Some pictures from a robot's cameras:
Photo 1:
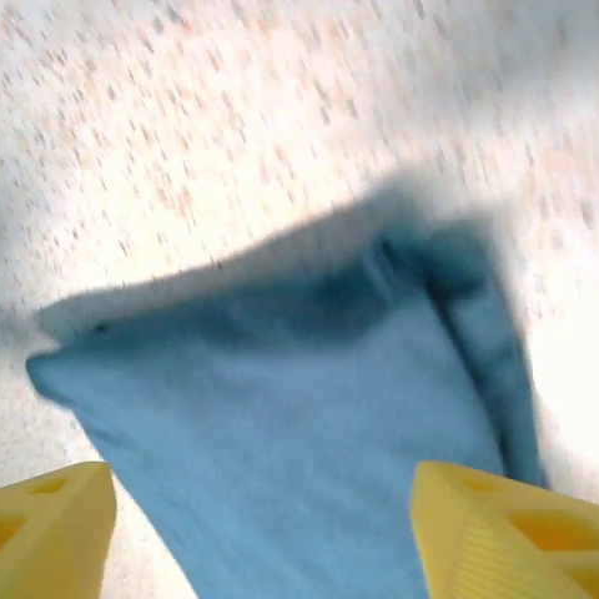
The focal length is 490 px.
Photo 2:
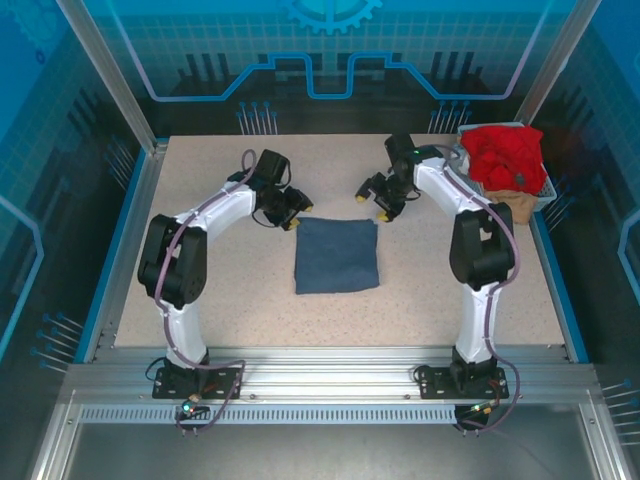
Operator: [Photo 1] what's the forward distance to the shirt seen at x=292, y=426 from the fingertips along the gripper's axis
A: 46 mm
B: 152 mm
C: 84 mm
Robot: C
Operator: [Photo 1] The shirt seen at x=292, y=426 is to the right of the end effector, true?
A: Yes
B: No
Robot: A
